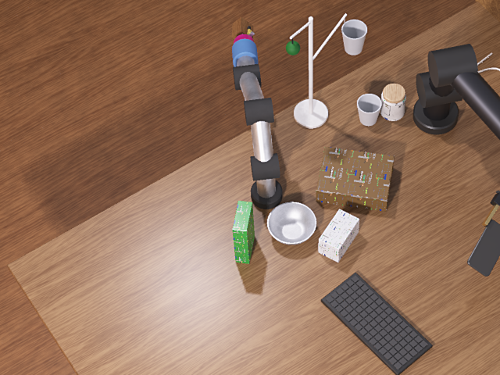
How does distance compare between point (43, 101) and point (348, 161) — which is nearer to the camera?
point (348, 161)

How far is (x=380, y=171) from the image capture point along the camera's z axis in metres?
3.71

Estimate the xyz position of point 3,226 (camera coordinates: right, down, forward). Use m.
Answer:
(-0.866, 0.139, 4.549)

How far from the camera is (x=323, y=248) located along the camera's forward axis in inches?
141.96

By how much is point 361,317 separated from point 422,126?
661 mm

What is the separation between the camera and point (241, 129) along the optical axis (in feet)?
15.55

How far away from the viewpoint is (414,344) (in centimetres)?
345.5

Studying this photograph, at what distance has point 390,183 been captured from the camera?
12.227ft

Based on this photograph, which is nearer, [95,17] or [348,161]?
[348,161]

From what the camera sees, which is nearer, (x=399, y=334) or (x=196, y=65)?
(x=399, y=334)

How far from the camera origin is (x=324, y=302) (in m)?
3.54

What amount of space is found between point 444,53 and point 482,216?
1.621 feet

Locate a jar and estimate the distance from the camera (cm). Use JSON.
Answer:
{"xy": [393, 101], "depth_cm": 380.0}

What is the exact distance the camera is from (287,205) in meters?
3.68

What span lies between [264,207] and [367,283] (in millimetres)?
382

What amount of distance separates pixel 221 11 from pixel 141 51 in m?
0.36

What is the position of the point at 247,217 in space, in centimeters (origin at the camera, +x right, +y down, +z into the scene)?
(-0.7, 8.1, 350.6)

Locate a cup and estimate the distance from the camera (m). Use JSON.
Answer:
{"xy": [354, 36], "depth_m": 3.825}

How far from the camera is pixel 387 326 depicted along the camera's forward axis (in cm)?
348.9
